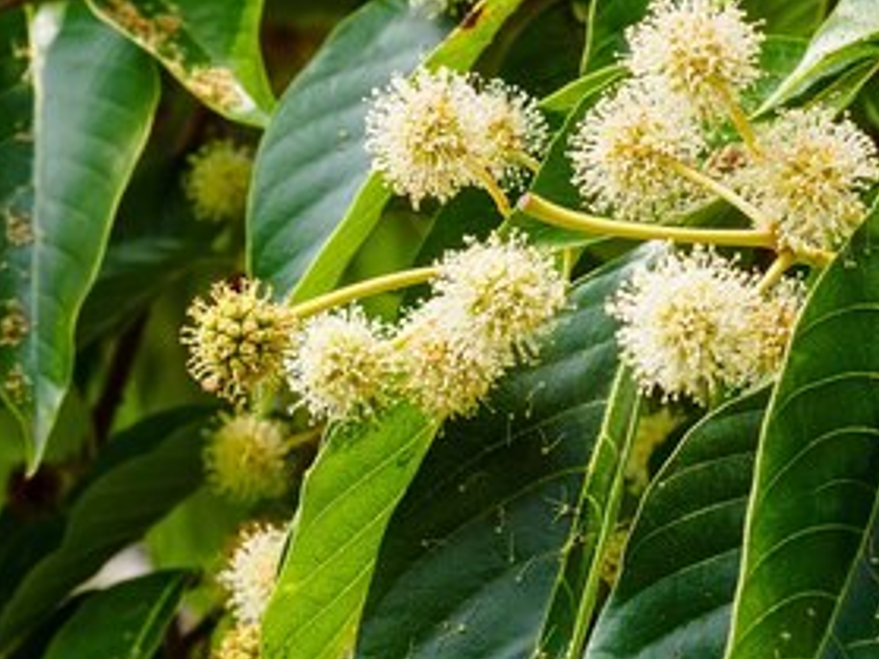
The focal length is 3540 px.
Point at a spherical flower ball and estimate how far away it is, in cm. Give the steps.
Location: (700, 326)
Endpoints: (615, 323), (789, 329)
Apparent span = sqrt((789 - 615)^2 + (329 - 323)^2) = 174 px
True span: about 2.0 cm
Distance from the camera = focal length * true span / apparent span = 3540 * 2.0 / 174 = 40.7 cm
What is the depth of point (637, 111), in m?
0.431
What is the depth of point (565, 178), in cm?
44.3
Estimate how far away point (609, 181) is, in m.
0.430
